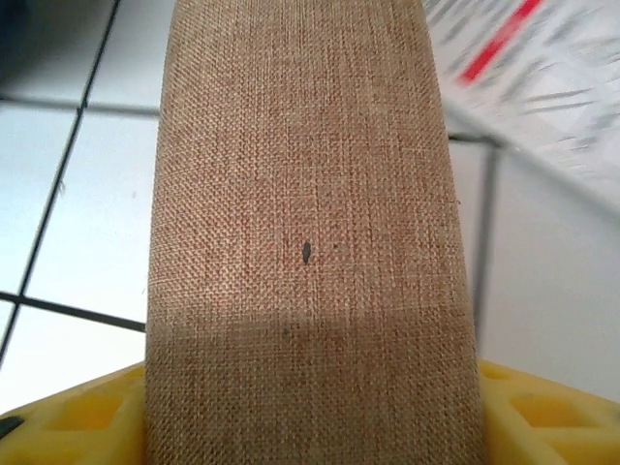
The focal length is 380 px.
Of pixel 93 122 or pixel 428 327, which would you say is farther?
pixel 93 122

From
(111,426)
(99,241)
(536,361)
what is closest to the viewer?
(111,426)

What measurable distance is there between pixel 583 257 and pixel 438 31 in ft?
0.352

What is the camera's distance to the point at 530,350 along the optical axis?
0.136 meters

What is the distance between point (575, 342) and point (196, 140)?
143 mm

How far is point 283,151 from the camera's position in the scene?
68 millimetres

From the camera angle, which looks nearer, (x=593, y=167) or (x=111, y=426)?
(x=111, y=426)

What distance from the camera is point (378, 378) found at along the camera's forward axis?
6.1 centimetres

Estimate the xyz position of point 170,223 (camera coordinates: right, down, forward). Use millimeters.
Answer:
(-24, -2, 67)

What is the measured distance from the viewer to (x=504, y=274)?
143mm

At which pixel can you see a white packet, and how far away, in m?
(523, 68), 0.151 m

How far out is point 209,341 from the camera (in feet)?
0.203

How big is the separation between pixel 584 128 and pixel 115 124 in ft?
0.678

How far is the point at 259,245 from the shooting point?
0.064 meters

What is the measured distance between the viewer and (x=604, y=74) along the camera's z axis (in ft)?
0.477

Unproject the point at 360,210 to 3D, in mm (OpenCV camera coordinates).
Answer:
(9, -4, 66)

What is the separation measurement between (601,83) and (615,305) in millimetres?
83

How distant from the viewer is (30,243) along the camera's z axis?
0.184 m
